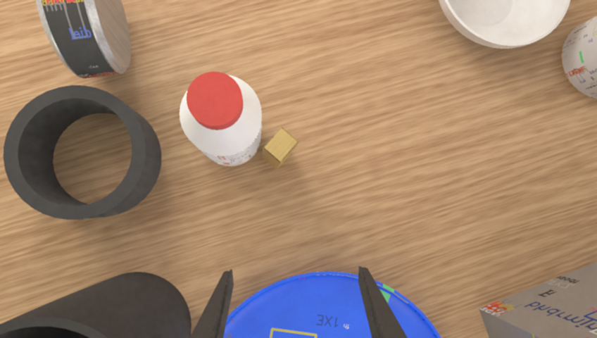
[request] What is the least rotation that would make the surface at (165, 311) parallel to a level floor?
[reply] 88°
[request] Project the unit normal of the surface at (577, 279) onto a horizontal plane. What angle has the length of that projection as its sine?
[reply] 90°
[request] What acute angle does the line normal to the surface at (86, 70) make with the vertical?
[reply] 83°
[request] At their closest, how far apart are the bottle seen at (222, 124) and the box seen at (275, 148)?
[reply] 0.006 m
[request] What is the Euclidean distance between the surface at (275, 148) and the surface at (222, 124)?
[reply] 0.069 m
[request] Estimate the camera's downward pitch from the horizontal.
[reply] 83°
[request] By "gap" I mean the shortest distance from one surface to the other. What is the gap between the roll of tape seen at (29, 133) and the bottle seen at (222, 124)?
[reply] 0.032 m
